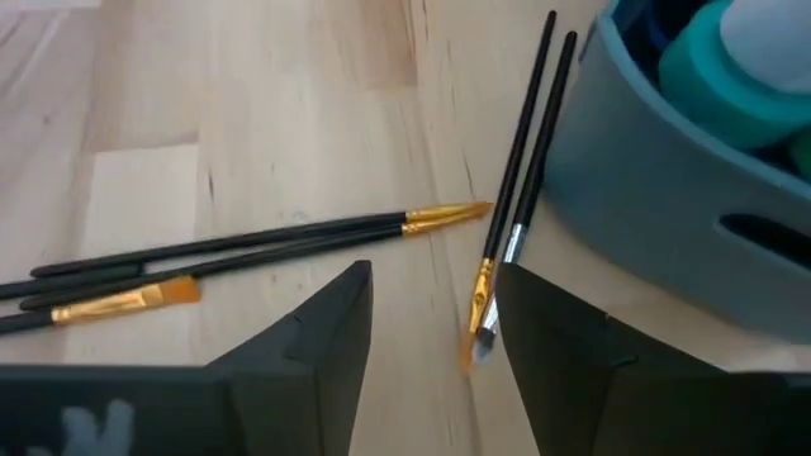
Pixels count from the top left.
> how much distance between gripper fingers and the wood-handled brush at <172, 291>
approx 97 mm
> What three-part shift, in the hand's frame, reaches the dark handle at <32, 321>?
Head 136 mm left, 21 mm down and 22 mm forward.
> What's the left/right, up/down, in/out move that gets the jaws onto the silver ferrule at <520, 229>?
Estimate: 33 mm right, 2 mm up and 48 mm forward.
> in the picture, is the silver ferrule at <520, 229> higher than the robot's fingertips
Yes.
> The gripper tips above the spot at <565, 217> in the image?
No.
